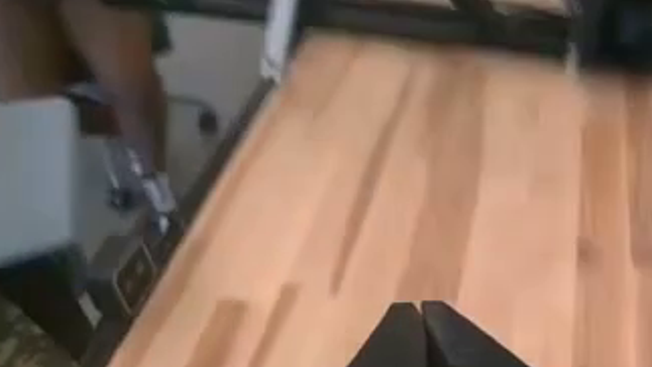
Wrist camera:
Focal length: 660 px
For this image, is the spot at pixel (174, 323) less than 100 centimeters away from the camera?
Yep

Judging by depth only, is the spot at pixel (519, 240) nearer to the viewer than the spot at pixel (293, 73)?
Yep

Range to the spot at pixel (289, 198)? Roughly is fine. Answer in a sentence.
That's 59 centimeters.

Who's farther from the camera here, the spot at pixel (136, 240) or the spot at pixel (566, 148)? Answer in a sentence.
The spot at pixel (566, 148) is farther.

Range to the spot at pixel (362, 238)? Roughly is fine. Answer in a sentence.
I'd estimate 55 centimeters.

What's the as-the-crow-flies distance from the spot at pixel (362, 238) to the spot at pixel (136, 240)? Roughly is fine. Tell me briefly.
Just about 18 centimeters.

